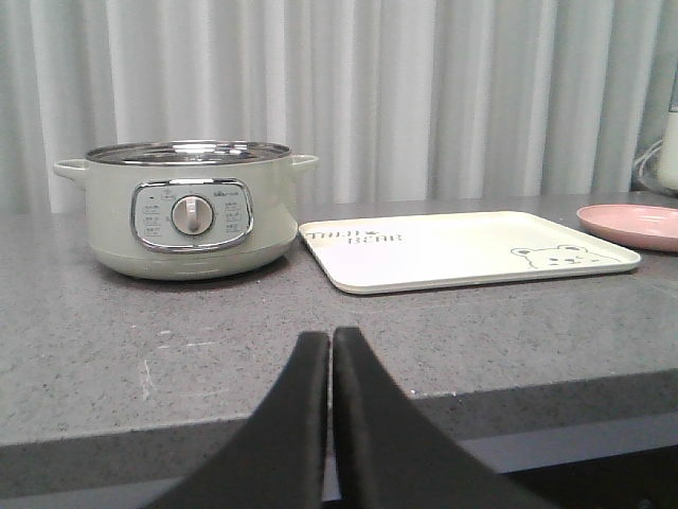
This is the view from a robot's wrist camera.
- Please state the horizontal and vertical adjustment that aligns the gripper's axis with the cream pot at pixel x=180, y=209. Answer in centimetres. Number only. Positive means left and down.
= (13.6, 9.7)
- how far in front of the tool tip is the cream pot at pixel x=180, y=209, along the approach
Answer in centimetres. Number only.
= 38.8
